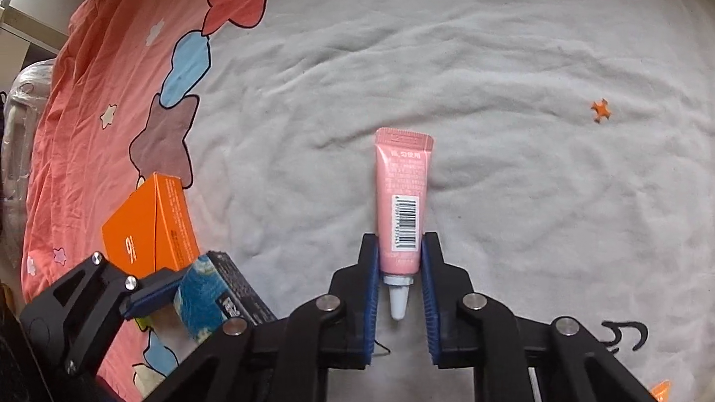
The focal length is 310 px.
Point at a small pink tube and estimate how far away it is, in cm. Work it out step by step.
Pixel: (401, 152)
Endpoints: (387, 285), (405, 130)
Size in pixels = sqrt((405 - 387)**2 + (285 - 130)**2) = 156 px
Actual size ~ 6.4 cm
Depth = focal length * actual size / size in pixels = 310 * 6.4 / 156 = 12.7 cm
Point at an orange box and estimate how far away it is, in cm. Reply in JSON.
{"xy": [147, 235], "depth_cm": 13.6}
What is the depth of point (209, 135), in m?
0.162
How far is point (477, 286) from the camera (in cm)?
12.1
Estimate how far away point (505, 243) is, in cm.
12.1
